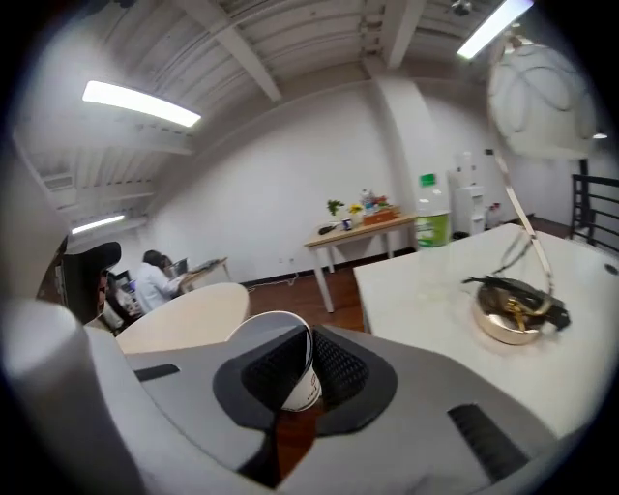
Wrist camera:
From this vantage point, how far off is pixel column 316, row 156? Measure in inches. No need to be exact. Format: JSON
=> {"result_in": 72}
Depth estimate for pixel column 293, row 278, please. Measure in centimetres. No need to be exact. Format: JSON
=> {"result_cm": 246}
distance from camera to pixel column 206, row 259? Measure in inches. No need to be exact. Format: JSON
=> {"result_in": 105}
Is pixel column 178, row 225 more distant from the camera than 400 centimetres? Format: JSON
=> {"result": false}
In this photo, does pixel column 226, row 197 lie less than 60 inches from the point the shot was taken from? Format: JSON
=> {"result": false}
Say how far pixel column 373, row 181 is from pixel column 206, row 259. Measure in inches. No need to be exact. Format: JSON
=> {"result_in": 134}
